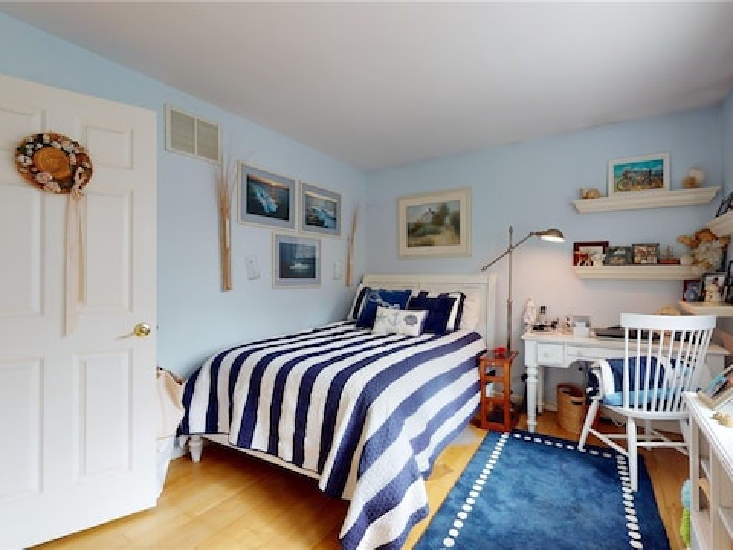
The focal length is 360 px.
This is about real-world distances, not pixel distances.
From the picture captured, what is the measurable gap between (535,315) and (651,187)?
4.36 feet

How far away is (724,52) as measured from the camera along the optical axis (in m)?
1.85

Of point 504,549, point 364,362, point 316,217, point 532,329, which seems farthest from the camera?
point 316,217

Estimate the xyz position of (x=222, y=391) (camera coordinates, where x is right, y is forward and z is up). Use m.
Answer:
(-0.87, 2.20, -0.71)

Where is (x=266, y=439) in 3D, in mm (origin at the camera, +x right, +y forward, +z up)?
(-539, 1971, -894)

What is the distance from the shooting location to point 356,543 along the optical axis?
4.83 feet

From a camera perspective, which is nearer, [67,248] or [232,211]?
[67,248]

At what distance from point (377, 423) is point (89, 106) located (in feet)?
6.64

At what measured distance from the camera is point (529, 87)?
2298 millimetres

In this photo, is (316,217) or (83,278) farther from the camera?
(316,217)

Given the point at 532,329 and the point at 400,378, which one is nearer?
the point at 400,378

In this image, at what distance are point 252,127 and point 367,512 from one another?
2785mm

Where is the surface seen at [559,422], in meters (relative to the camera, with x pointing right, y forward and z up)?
(1.52, 2.74, -1.15)

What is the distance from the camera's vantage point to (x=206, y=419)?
224 cm

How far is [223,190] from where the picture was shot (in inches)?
106

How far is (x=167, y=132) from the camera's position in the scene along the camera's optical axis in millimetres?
2391

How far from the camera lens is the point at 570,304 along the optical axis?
3012 millimetres

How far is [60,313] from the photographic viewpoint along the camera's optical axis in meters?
1.70

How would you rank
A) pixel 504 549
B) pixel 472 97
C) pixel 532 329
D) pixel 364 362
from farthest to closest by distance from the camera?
pixel 532 329, pixel 472 97, pixel 364 362, pixel 504 549

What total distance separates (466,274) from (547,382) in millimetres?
1207

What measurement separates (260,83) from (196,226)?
3.45ft

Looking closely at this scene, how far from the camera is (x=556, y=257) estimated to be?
121 inches

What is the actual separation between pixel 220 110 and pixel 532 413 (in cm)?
325
